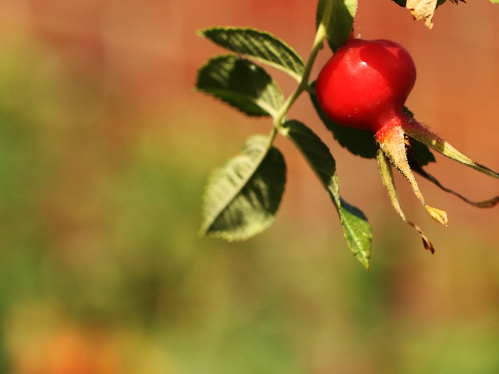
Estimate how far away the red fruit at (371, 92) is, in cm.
109.2
